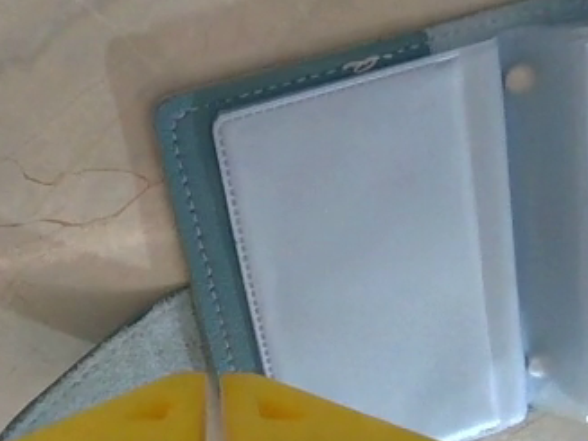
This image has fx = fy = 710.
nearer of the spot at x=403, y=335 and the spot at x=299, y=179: spot at x=299, y=179
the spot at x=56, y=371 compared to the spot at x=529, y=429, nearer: spot at x=56, y=371
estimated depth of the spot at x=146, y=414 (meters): 0.081
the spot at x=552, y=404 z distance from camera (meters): 0.181
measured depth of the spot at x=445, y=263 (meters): 0.158
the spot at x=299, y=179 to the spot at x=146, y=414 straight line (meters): 0.067
